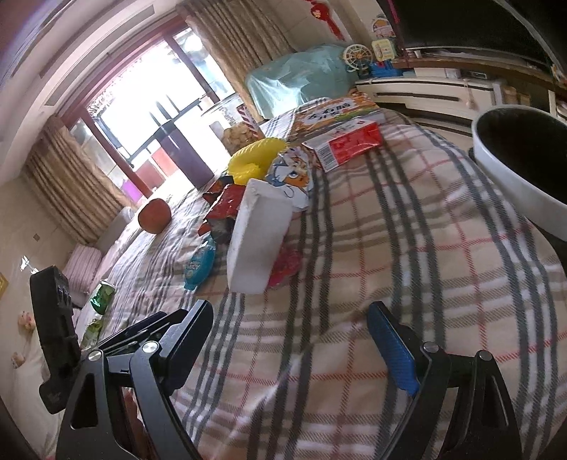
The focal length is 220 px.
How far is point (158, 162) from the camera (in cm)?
315.6
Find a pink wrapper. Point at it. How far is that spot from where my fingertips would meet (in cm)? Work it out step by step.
Where the fingertips would meet: pixel (290, 303), depth ≈ 12.9 cm
Pink wrapper: pixel (285, 264), depth ≈ 17.1 cm
Forward = object depth - fingertip depth = 17.1 - 12.9 = 4.2 cm
Right of the fingertips ≈ -0.3 cm
Down from the fingertips ≈ -2.0 cm
Straight-line distance = √(forward² + right² + down²) = √(4.2² + (-0.3)² + (-2.0)²) = 4.7 cm
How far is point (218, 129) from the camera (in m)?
0.41
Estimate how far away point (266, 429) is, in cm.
9.8
